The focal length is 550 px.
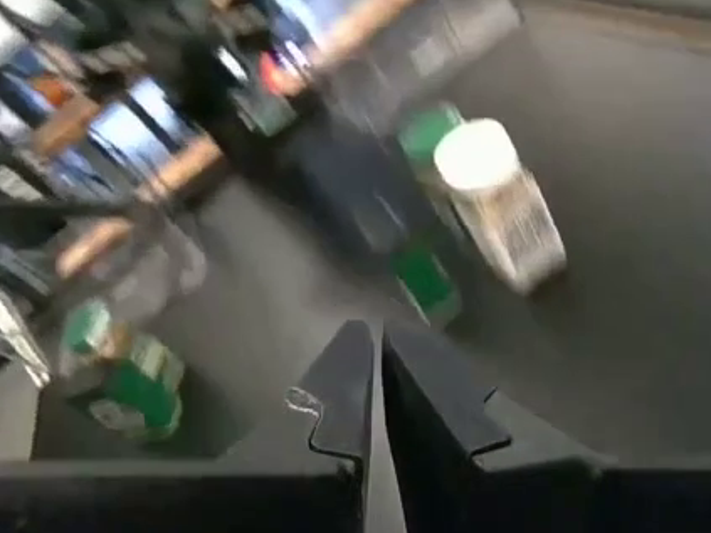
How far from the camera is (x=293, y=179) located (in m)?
0.494

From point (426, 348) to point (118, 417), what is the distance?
37.9 centimetres

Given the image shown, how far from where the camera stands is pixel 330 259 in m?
0.420

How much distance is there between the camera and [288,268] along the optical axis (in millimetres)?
437

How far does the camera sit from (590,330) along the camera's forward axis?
0.299 m

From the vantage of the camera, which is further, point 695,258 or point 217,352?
point 217,352

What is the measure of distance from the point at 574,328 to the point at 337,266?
17.6 centimetres

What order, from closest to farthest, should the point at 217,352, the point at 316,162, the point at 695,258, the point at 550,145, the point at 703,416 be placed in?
the point at 703,416, the point at 695,258, the point at 550,145, the point at 217,352, the point at 316,162

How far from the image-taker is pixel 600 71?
1.264ft

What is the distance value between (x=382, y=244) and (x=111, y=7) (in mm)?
290

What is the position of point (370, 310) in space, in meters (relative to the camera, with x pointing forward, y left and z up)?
(0.376, -0.010, -0.030)

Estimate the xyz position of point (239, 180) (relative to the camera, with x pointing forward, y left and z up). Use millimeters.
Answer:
(536, 115, 85)

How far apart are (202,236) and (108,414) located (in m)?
0.185

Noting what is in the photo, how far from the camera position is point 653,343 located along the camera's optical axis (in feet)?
0.920

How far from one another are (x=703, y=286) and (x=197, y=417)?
33.4cm

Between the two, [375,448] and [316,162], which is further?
[316,162]

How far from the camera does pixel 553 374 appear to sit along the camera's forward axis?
296 millimetres

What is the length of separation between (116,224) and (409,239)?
0.353m

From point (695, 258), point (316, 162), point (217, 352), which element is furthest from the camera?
point (316, 162)

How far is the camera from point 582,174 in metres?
0.350

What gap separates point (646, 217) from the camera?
31.6cm

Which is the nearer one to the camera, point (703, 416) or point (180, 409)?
point (703, 416)

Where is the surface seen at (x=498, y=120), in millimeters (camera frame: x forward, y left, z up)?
(409, -106, 109)
